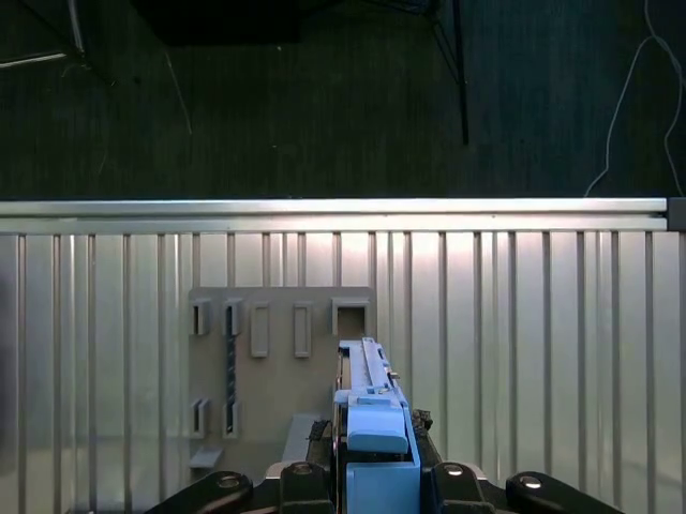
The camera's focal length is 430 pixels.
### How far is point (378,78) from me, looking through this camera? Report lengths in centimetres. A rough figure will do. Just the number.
131

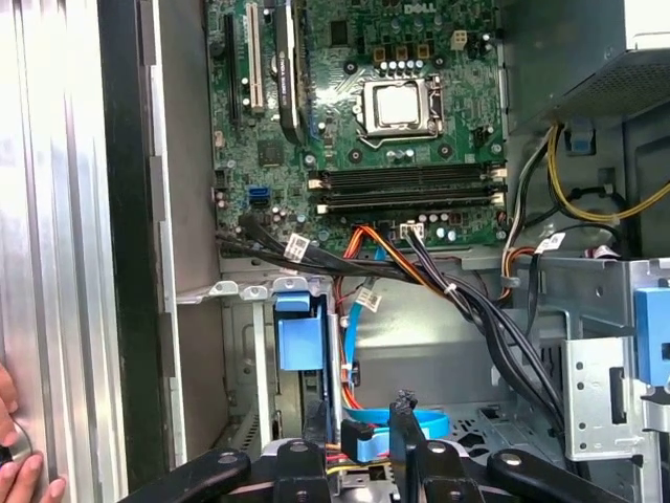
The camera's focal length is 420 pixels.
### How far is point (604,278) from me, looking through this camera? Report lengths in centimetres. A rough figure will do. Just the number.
22

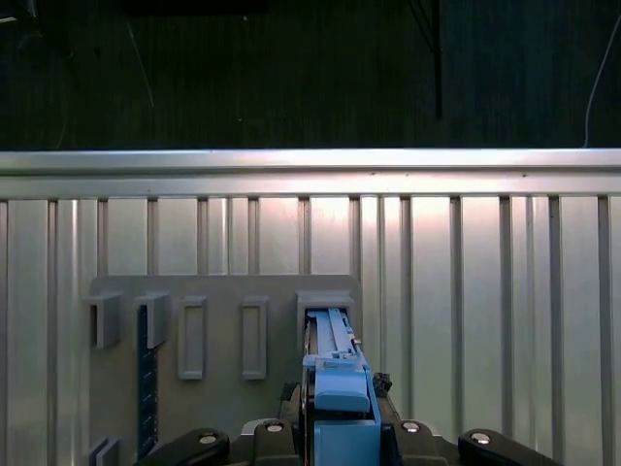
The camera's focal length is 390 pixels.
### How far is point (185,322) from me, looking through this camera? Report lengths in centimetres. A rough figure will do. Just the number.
28

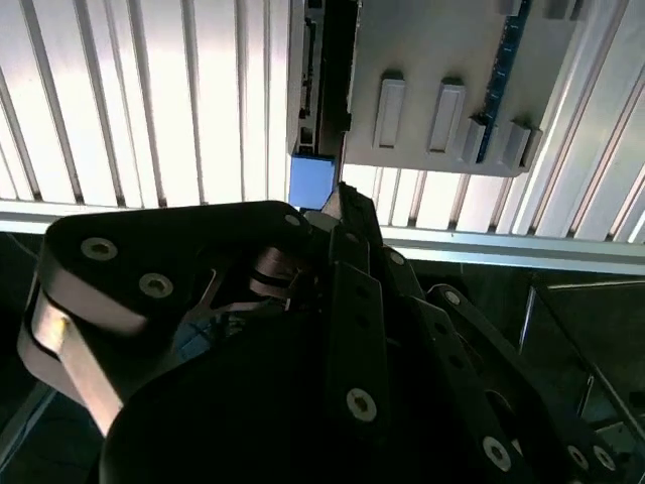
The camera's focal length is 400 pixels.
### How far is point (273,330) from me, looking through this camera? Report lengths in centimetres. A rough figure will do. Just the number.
8

